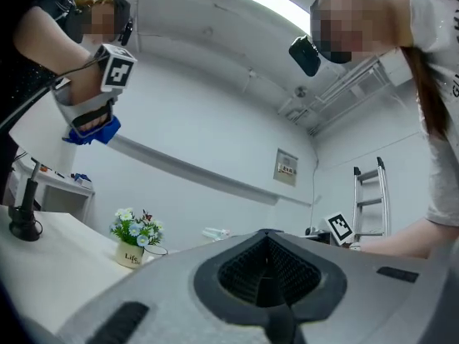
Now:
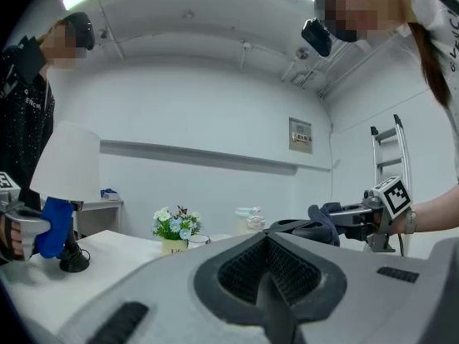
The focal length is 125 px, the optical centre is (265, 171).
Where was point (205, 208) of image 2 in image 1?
[172, 221]
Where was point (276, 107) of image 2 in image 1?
[267, 137]
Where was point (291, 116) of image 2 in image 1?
[280, 147]
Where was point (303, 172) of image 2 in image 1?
[283, 204]
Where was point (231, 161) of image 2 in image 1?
[213, 180]
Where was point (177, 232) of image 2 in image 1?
[135, 237]
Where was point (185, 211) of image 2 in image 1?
[149, 217]
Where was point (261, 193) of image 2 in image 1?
[238, 218]
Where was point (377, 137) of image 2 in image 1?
[359, 177]
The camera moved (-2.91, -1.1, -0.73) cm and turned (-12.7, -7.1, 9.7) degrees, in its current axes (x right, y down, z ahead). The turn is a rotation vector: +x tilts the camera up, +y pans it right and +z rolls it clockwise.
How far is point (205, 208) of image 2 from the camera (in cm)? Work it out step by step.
Same point in image 1: (172, 221)
Lens distortion: too large to triangulate
Depth by eye: about 145.3 cm
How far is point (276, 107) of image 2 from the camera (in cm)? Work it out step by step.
Same point in image 1: (267, 137)
Lens distortion: small
With the camera's turn undone = (267, 137) rotated by (12.7, 7.1, -9.7) degrees = (275, 103)
Disparity in y = 103 - 107 = -4 px, too small to triangulate
Depth by eye: about 191.8 cm
